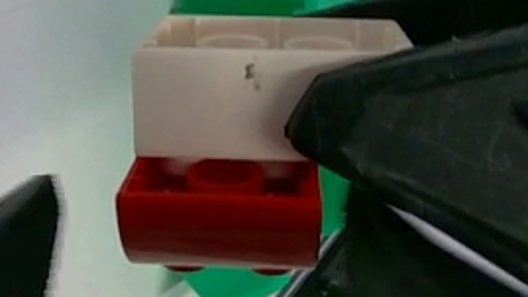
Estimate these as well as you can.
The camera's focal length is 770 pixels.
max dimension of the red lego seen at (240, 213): 3 cm
